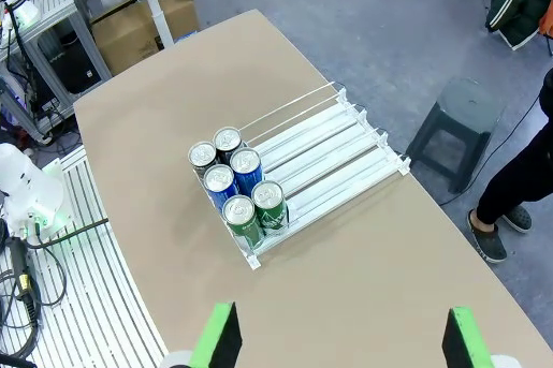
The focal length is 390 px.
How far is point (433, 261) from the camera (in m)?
0.719
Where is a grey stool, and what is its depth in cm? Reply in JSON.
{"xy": [466, 112], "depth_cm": 146.3}
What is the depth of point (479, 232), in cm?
163.4
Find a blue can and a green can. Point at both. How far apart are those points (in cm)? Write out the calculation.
Blue can: at (246, 165), depth ≈ 63.3 cm
Green can: at (239, 214), depth ≈ 59.7 cm
Difference across the image ≈ 8.0 cm
Depth difference = 63.3 - 59.7 = 3.6 cm
Distance = √(difference across the image² + depth difference²) = √(8.0² + 3.6²) = 8.8 cm
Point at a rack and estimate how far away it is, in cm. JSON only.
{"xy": [328, 159], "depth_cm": 80.2}
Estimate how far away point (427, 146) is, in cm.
180.6
